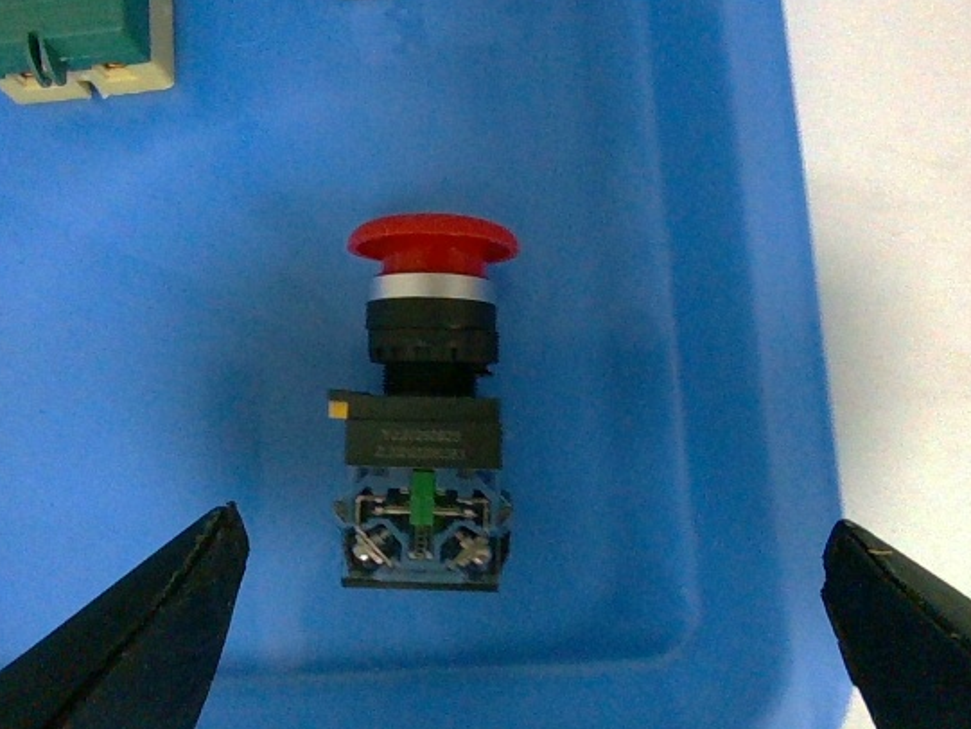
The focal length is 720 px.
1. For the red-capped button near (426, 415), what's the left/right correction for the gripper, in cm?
Left by 1.5 centimetres.
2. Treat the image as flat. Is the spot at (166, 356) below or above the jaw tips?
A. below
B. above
B.
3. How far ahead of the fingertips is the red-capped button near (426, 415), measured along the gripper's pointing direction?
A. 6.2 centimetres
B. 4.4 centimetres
B.
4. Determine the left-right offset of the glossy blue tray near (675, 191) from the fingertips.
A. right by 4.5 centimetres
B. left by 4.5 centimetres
A.
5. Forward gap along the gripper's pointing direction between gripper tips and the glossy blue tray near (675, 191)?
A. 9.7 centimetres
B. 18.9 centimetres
A.
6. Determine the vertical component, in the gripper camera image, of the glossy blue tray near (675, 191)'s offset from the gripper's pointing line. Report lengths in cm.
Up by 1.7 centimetres.
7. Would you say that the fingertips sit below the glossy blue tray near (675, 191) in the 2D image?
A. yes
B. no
A.
